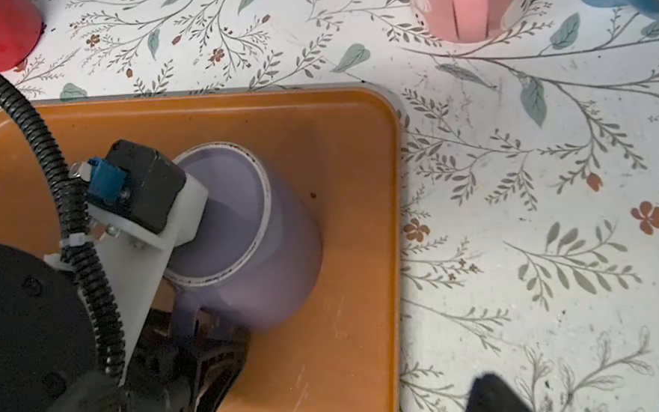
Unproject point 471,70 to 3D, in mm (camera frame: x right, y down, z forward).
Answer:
(99, -91, 353)

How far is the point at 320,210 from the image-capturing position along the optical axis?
343 millimetres

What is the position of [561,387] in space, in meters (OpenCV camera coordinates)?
(0.118, 0.084, 0.290)

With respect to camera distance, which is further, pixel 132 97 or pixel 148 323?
pixel 132 97

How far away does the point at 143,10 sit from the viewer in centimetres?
44.5

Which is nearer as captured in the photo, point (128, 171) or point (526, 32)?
point (128, 171)

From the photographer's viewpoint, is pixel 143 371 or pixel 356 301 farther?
pixel 356 301

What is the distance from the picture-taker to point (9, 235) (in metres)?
0.39

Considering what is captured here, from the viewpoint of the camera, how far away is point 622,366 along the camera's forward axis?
287 millimetres

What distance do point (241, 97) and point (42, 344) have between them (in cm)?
26.2

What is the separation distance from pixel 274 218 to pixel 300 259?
0.147 feet

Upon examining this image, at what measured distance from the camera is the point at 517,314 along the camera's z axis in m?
0.30

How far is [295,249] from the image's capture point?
292 mm

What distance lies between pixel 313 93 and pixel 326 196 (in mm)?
72

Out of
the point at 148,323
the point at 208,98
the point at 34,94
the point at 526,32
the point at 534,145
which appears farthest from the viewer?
the point at 34,94

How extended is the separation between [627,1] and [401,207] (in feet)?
0.64

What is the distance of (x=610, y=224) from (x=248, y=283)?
0.21 meters

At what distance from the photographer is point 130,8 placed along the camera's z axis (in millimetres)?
450

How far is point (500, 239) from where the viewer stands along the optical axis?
317 mm

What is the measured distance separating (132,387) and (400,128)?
0.693 ft

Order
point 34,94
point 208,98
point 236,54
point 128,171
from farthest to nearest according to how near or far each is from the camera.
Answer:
1. point 34,94
2. point 236,54
3. point 208,98
4. point 128,171

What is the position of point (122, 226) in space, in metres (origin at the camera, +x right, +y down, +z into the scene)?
(-0.088, 0.007, 0.212)

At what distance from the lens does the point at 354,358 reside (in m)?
0.31
